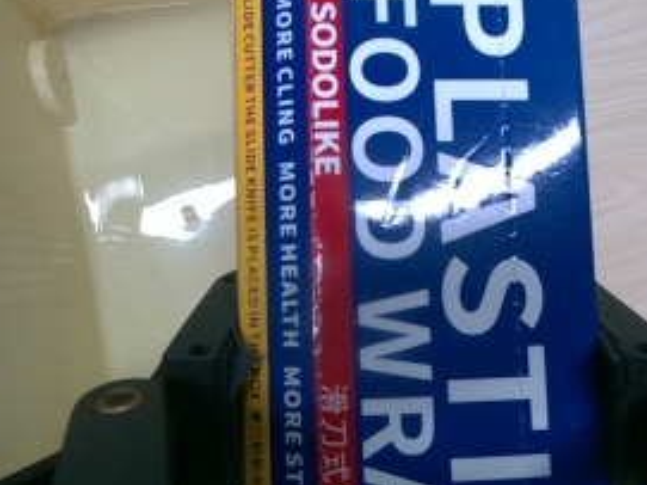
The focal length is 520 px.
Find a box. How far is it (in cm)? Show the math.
Pixel: (418, 311)
Edges: (239, 273), (589, 264)
Size in the image = sqrt((589 - 239)^2 + (273 - 264)^2) = 350 px
True size ≈ 5.5 cm
Distance = focal length * true size / size in the image = 520 * 5.5 / 350 = 8.2 cm
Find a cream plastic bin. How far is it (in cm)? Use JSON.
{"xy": [39, 94], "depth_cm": 31.3}
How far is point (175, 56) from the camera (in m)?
0.349
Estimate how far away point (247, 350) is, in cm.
7.9
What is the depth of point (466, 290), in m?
0.080
